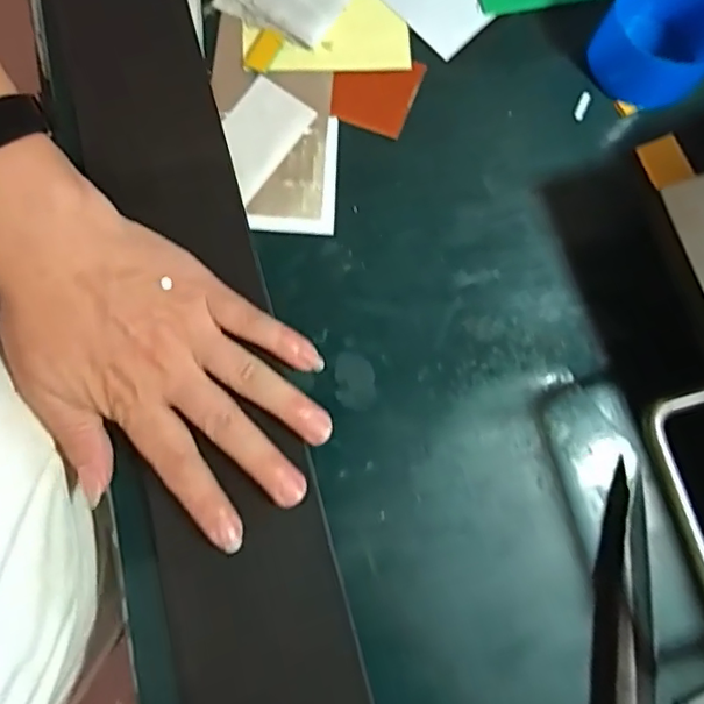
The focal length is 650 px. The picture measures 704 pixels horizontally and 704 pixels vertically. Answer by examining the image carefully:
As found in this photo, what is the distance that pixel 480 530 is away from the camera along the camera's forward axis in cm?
34.4

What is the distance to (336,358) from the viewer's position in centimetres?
34.7

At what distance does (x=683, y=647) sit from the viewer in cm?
34.4

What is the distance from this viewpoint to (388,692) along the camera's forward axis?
1.096ft

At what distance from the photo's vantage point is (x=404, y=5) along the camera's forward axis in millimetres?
365

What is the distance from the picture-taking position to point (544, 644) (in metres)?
0.339

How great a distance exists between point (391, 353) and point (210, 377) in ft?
0.311

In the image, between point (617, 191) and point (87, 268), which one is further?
point (617, 191)

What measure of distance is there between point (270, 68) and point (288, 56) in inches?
0.49

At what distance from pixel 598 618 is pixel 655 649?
0.027m

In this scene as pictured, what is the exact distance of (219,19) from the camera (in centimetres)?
35.8

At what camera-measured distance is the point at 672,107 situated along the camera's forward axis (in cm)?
36.3

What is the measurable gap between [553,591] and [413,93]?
265 millimetres

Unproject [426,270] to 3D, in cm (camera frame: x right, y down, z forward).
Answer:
(3.9, -4.7, 35.2)

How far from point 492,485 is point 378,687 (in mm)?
103

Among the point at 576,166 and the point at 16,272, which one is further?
the point at 576,166

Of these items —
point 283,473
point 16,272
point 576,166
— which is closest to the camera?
point 16,272

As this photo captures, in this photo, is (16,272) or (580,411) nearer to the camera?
(16,272)

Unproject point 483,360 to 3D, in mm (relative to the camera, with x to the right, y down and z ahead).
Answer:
(67, 0, 348)

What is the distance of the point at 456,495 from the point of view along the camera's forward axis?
344 mm

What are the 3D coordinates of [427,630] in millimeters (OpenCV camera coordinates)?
(33, 124, 339)

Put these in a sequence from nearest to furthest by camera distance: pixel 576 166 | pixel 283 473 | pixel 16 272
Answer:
1. pixel 16 272
2. pixel 283 473
3. pixel 576 166

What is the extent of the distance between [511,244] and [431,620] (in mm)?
189
